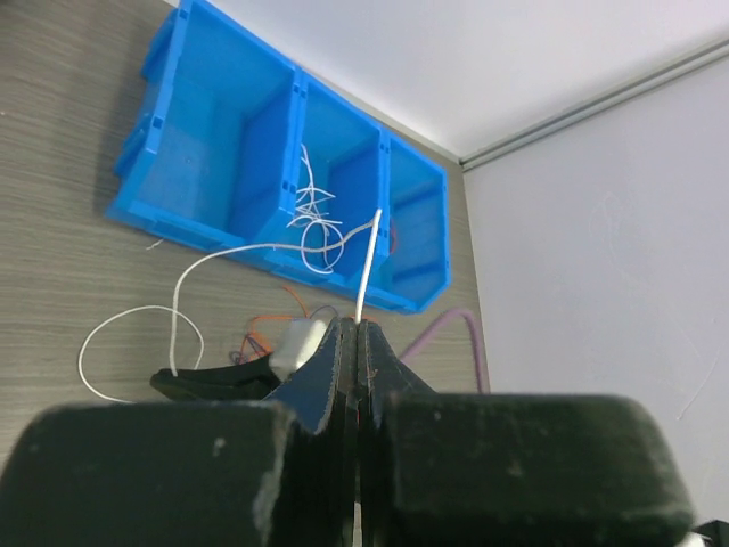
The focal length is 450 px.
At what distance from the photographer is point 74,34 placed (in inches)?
18.66

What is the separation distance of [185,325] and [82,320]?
0.325 feet

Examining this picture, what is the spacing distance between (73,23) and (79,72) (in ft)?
0.188

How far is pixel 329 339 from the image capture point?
120 mm

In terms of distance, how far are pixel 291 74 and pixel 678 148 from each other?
2.229ft

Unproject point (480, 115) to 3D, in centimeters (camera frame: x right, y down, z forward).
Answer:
(23.4, -32.8, 91.3)

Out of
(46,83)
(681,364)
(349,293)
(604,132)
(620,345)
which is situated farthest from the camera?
(604,132)

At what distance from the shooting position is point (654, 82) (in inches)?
31.58

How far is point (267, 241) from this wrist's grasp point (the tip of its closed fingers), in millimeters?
373

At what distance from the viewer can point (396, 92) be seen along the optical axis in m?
0.824

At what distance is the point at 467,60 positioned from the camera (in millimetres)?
757

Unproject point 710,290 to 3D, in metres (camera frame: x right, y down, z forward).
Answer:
(0.555, 0.023, 0.712)

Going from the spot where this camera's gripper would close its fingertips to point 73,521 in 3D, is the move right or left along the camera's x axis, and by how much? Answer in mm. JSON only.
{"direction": "left", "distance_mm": 16}

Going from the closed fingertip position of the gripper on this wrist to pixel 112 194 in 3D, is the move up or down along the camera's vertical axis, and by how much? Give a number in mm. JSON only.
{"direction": "up", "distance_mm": 104}

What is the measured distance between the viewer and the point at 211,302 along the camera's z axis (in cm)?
51.6

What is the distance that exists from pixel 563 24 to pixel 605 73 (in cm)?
17.3

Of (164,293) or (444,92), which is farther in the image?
(444,92)

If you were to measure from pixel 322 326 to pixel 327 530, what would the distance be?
23.5cm

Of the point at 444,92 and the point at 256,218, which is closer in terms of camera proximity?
the point at 256,218

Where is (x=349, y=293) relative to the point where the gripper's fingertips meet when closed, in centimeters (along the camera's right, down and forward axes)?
(-2.0, 0.6, 48.2)

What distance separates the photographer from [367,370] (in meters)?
0.096

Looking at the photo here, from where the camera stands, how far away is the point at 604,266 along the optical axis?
82.7cm

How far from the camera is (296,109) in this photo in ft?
1.736

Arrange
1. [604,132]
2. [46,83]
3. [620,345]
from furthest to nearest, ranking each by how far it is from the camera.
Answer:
[604,132] → [620,345] → [46,83]

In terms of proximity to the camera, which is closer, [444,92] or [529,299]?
[444,92]

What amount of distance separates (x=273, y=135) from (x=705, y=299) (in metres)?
0.714

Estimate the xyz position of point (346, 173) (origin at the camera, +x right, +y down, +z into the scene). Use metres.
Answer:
(-0.028, -0.153, 0.670)
